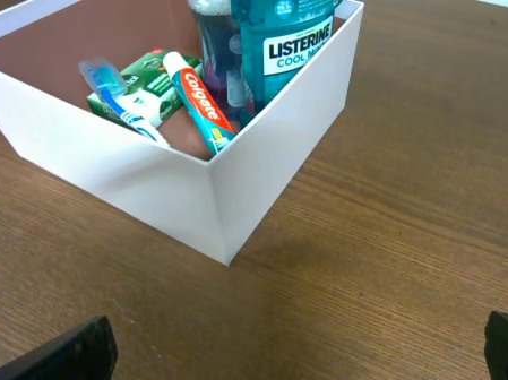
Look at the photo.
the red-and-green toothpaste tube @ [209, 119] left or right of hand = Left
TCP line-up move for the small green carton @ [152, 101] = Left: 11cm / up: 2cm
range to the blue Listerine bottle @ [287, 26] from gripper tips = 18cm
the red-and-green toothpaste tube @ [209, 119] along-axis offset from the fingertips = 20cm
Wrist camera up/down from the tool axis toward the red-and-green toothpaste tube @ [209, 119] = Up
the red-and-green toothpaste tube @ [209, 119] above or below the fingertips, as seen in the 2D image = Above
